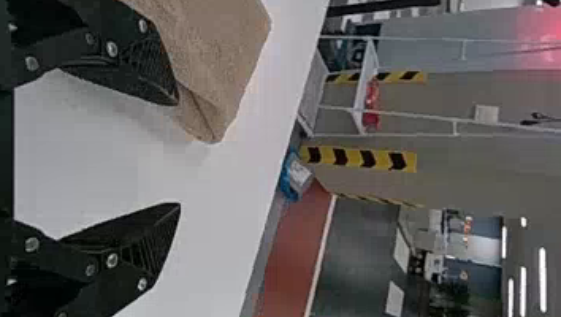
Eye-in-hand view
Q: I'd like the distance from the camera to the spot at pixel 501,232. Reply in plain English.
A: 1030 cm from the camera.
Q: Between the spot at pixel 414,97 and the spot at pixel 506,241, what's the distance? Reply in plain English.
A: About 1002 cm.
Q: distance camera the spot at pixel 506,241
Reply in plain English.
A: It's 985 cm away.
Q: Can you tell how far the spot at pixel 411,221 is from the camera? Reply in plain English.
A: Close to 674 cm.
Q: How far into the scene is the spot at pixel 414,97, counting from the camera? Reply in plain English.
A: Looks like 224 cm.
